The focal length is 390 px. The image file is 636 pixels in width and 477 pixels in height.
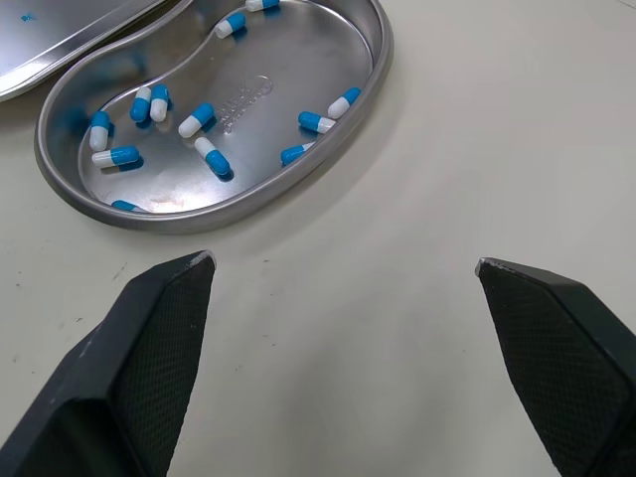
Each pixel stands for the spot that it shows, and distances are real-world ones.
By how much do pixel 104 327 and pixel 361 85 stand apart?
0.571 ft

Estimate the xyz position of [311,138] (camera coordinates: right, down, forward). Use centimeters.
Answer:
(-0.3, -5.0, 18.4)

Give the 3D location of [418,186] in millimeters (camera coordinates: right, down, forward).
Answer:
(46, -26, 177)

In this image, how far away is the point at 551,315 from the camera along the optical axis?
0.236 feet

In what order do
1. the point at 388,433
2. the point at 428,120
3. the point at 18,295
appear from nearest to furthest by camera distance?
the point at 388,433, the point at 18,295, the point at 428,120

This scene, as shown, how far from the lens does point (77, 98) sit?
0.576 feet

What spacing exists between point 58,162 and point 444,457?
0.590ft

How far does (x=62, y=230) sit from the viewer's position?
170 mm

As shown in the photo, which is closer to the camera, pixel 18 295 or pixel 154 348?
pixel 154 348

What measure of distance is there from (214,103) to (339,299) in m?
0.12

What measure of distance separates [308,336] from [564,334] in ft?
0.31

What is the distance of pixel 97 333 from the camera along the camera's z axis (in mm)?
61

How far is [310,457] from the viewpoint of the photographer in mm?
123

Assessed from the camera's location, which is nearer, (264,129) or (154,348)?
(154,348)

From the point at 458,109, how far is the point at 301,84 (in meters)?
0.08

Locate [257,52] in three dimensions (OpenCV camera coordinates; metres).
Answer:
(-0.033, -0.104, 0.208)

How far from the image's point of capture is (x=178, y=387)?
73 millimetres

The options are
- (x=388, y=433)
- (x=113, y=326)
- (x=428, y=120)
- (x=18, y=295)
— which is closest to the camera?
(x=113, y=326)

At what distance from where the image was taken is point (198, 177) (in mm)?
177

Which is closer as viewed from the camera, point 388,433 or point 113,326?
point 113,326

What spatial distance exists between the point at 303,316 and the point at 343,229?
42mm

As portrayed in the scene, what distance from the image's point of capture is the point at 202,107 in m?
0.19

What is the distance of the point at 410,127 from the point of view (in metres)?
0.19
